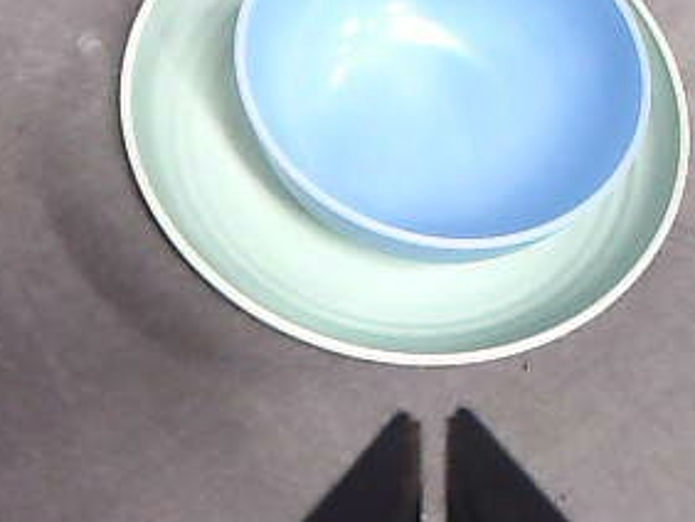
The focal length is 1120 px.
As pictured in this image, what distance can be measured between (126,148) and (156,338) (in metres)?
0.072

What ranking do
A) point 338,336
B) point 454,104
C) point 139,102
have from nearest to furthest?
1. point 338,336
2. point 139,102
3. point 454,104

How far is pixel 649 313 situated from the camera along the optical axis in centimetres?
39.2

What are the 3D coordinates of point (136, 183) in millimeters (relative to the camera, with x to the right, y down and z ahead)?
(-73, -27, 396)

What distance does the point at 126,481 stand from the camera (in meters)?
0.354

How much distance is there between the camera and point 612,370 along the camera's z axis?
38.3 centimetres

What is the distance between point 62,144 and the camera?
39.9cm

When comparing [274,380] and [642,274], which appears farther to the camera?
[642,274]

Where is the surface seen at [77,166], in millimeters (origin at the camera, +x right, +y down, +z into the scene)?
(-93, -33, 396)

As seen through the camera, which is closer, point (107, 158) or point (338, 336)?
point (338, 336)

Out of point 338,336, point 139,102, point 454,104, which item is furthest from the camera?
point 454,104

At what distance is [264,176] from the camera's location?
386 mm

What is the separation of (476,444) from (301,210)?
270 mm

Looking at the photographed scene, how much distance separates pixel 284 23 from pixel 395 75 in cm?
4.7

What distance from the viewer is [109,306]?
376 millimetres

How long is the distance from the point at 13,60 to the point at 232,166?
9.4 cm

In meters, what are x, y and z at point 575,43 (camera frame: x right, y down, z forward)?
(0.082, -0.079, 0.395)

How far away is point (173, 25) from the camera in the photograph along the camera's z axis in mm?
398

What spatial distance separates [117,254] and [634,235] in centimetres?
17.6

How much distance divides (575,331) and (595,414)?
0.030m

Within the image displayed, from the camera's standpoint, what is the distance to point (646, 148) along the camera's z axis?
15.63 inches

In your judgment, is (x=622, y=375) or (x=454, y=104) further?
(x=454, y=104)

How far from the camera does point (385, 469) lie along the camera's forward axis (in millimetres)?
108
